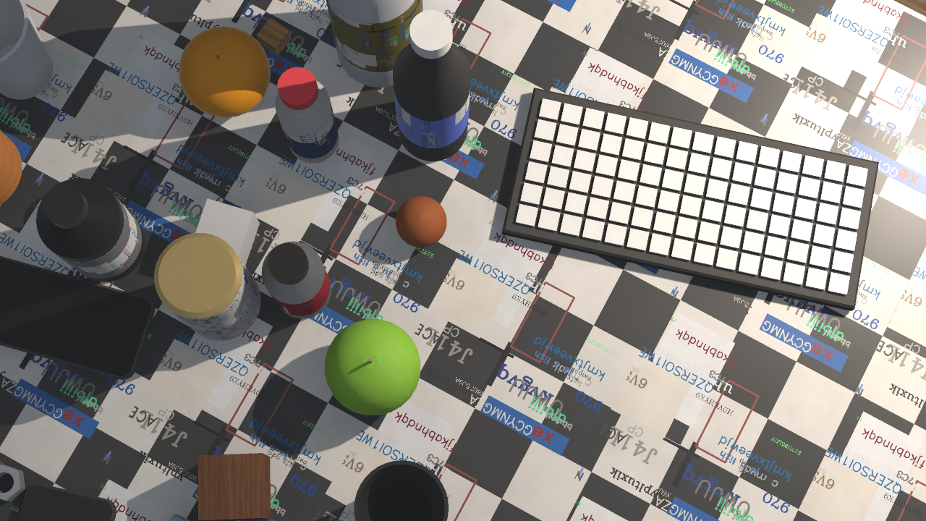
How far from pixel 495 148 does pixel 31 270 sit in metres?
0.40

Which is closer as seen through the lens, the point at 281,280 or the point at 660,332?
the point at 281,280

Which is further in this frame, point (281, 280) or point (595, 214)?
point (595, 214)

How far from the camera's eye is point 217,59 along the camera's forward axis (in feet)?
3.69

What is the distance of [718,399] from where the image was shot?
45.17 inches

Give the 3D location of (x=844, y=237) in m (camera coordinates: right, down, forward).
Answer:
(0.320, -0.019, 1.159)

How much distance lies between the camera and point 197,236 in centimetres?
104.4

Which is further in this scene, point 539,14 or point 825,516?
point 539,14

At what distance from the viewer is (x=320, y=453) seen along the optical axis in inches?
44.61

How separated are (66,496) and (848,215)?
685 mm

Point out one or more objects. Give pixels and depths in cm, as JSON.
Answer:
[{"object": "bottle", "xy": [296, 279], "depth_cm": 104.3}]

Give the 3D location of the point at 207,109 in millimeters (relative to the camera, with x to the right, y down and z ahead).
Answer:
(-212, -125, 1147)

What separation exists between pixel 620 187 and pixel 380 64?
22.6cm

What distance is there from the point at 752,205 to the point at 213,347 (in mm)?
467

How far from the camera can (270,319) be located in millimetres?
1155

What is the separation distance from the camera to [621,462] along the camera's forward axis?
113.6 cm

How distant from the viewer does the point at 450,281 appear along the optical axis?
1.16m

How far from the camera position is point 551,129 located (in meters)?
1.17
